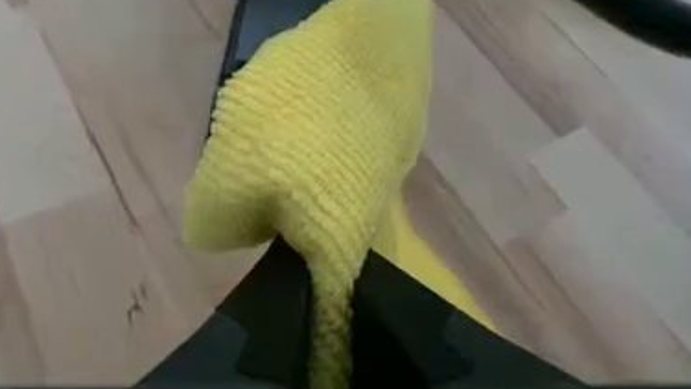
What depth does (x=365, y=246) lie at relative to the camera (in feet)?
0.308

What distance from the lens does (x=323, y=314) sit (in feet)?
0.279

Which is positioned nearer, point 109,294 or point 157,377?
point 157,377

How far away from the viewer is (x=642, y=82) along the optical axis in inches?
13.53

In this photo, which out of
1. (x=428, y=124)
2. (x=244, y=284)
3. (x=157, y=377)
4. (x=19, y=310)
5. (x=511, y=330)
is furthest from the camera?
(x=428, y=124)

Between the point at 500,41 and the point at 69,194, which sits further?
the point at 500,41

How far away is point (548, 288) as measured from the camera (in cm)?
26.1

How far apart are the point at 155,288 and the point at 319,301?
151 millimetres

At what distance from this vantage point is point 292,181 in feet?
0.305

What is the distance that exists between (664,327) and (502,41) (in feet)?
0.528

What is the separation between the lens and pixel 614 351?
25.3 cm

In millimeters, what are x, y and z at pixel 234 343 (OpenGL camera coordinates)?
(-12, -16, -64)

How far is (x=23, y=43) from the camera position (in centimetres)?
26.0

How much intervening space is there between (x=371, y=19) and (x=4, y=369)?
0.170 metres

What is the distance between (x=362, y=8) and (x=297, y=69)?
0.079 feet

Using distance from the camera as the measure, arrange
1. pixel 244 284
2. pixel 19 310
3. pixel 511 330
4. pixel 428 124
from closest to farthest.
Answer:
pixel 244 284
pixel 19 310
pixel 511 330
pixel 428 124

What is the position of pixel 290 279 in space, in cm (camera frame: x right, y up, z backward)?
(-0.8, -1.1, -8.2)

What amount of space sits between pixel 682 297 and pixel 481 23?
0.167 metres

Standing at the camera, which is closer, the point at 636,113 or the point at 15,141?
the point at 15,141

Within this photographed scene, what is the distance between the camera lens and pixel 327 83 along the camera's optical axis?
0.341 ft

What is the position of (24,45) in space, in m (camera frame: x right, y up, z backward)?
(-0.151, 0.070, -0.260)

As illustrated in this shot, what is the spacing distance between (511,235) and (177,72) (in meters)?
0.167

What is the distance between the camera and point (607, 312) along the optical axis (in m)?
0.262
